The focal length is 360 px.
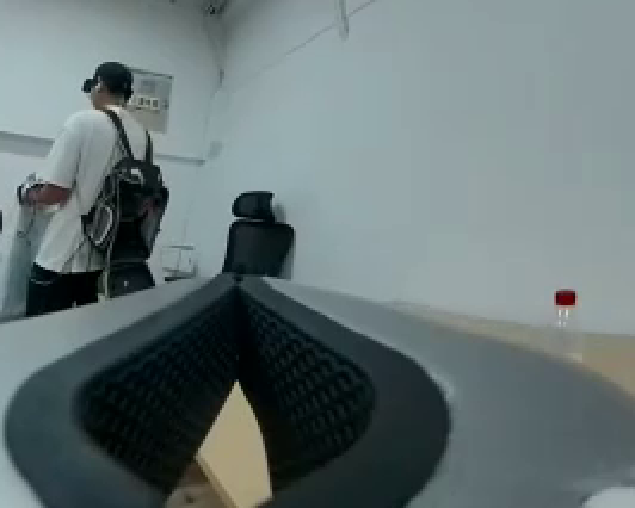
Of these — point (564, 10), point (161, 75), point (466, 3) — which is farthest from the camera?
point (161, 75)

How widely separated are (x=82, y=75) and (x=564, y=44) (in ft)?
9.654

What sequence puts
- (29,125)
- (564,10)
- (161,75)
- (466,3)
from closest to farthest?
(564,10), (466,3), (29,125), (161,75)

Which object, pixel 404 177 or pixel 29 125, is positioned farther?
pixel 29 125

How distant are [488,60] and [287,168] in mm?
1239

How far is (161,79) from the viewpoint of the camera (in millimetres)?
2512

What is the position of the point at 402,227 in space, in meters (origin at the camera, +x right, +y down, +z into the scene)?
(0.332, -0.094, 1.472)

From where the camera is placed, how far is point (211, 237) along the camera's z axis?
2775 mm

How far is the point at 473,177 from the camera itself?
1.213 meters

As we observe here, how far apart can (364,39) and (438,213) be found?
884mm

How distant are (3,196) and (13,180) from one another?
143 mm

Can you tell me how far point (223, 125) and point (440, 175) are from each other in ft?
6.472

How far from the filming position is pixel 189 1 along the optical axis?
2475mm

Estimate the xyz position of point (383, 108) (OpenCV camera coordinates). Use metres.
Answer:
(0.300, -0.600, 1.480)

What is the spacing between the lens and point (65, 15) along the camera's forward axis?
1.919 m

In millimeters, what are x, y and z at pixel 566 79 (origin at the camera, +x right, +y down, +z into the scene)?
(762, -437, 917)

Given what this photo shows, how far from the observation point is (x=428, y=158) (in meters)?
1.341

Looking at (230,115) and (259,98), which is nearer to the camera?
(259,98)

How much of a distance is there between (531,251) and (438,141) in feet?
1.629

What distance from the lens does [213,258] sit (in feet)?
8.972

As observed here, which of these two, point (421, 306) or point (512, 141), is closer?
point (512, 141)

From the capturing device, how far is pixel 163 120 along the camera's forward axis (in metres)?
2.603

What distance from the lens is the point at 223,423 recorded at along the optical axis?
1.662ft
